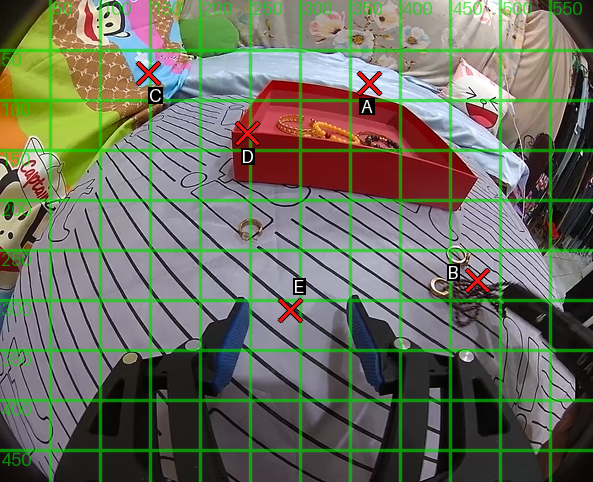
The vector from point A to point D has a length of 57.2 cm.
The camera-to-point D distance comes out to 15.9 cm.
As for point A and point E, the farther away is point A.
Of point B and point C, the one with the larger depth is point C.
